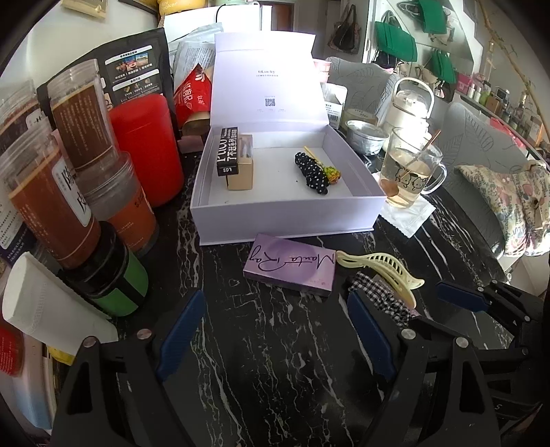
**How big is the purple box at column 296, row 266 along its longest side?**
about 8.9 centimetres

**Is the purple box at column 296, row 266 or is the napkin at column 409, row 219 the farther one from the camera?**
the napkin

